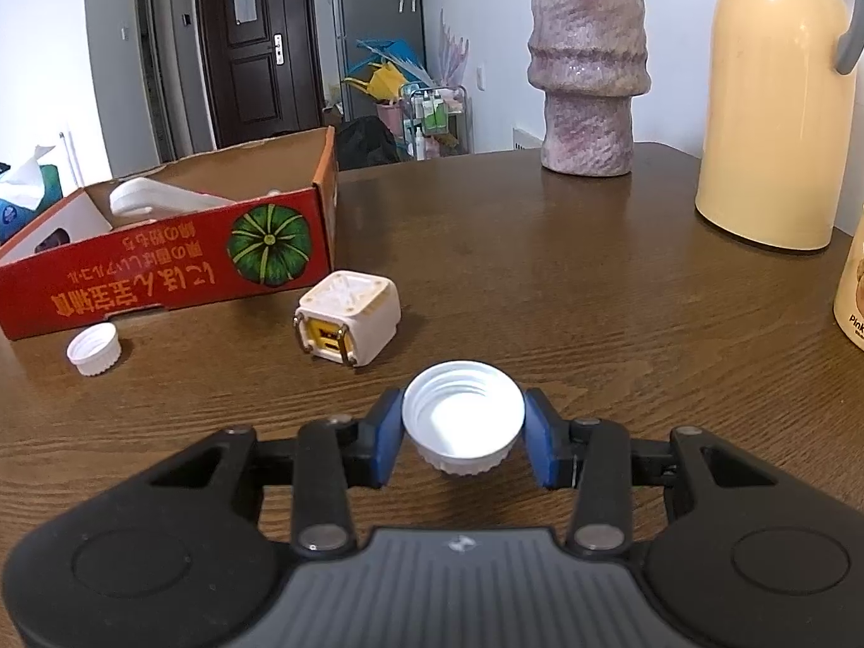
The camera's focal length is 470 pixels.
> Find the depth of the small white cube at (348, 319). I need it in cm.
22.3 centimetres.
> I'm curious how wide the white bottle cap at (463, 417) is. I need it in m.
0.032 metres.
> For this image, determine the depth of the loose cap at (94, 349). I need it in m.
0.232 metres.
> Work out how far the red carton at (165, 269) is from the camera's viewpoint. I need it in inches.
11.0 inches.
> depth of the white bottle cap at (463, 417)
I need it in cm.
12.5 centimetres.
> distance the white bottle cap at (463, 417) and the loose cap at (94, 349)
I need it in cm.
26.1 centimetres.
